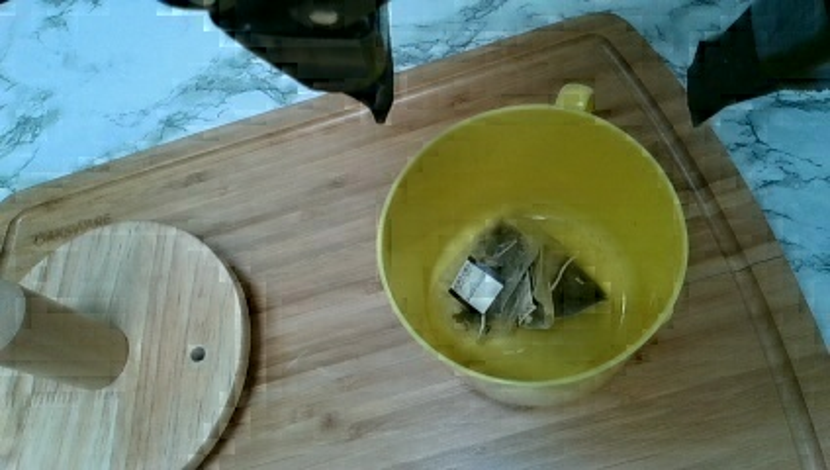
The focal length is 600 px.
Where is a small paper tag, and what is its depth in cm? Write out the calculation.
Pixel: (476, 288)
Edges: (458, 274), (495, 301)
Span in the image = sqrt((495 - 458)^2 + (301 - 274)^2) = 46 px
Real span: about 2.0 cm
Depth = focal length * real span / span in the image = 600 * 2.0 / 46 = 26.1 cm
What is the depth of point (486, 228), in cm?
29.2
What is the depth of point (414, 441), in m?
0.270
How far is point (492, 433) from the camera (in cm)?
26.6
